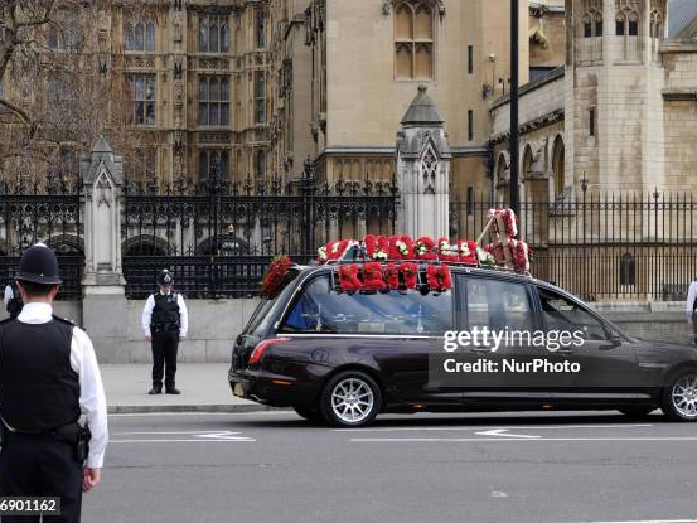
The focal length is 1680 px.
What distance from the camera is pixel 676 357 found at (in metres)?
17.2

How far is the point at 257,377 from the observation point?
1671cm

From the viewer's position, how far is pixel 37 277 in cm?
778

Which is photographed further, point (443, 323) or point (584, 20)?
point (584, 20)

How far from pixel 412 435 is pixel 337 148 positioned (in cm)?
3664

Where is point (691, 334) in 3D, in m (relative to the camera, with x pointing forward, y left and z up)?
(24.84, -5.06, -1.08)

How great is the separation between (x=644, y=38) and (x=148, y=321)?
26066 mm

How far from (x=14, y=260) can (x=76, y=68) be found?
1230 cm

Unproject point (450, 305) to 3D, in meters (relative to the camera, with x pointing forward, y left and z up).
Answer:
(17.07, -1.04, -0.45)

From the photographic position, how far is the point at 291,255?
86.6ft

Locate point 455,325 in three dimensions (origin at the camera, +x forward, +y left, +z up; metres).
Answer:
(17.02, -1.08, -0.65)

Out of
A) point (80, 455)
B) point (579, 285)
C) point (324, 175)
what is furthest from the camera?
point (324, 175)

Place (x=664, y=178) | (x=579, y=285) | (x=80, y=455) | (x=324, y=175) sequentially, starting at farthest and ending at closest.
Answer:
(x=324, y=175) > (x=664, y=178) > (x=579, y=285) > (x=80, y=455)

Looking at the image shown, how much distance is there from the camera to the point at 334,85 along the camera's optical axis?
172ft

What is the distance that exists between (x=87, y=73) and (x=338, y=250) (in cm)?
2316

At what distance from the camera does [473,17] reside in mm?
52976

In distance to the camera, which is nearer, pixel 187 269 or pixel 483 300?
pixel 483 300

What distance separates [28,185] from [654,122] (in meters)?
16.5

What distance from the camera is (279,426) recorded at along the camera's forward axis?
17270 millimetres

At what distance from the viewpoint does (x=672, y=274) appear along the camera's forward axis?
1489 inches

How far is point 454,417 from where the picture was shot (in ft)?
60.5

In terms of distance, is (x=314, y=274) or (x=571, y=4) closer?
(x=314, y=274)

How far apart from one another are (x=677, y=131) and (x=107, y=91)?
15328mm
